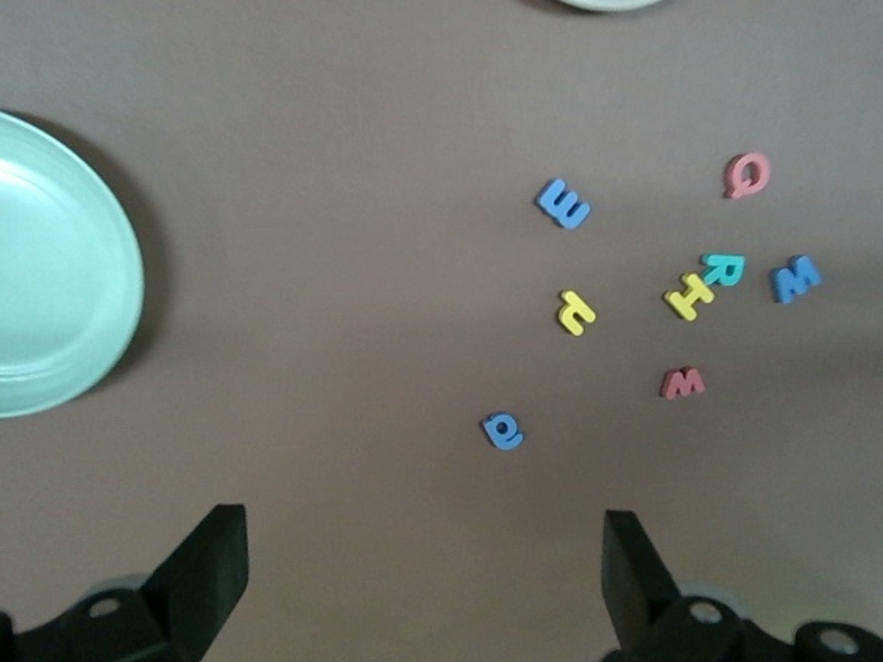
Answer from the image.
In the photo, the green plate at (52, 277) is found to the left of the gripper.
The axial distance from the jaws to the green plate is 24.1cm.
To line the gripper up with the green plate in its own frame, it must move 6.4cm up.
